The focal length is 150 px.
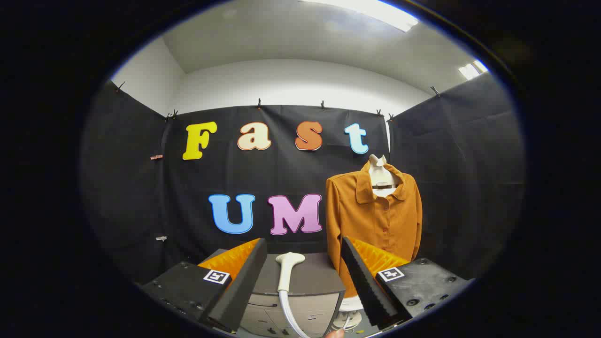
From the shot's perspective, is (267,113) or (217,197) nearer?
(217,197)

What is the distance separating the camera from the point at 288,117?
1.077 m

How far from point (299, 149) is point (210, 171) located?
0.651 meters

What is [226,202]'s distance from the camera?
92.7 cm

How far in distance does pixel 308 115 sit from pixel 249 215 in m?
0.946

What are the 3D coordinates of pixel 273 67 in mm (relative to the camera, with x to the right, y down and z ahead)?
(-309, -1238, 1156)

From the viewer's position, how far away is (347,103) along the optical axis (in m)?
1.217

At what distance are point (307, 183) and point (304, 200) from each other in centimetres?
13.3

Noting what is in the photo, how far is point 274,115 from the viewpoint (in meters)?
1.061

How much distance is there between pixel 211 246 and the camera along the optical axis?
2.811 ft

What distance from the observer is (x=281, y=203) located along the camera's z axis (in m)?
0.995

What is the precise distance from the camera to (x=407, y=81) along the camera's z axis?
1.512 m

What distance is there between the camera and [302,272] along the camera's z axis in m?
0.459

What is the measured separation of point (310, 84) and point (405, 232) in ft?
4.780

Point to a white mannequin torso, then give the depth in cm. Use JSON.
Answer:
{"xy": [378, 171], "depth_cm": 55.5}

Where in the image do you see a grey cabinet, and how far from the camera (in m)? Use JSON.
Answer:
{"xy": [310, 281], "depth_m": 0.400}

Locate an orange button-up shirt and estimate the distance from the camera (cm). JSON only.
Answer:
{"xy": [374, 216], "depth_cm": 50.1}

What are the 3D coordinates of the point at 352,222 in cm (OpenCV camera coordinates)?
(16.9, 18.8, 49.4)

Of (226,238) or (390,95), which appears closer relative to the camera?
(226,238)
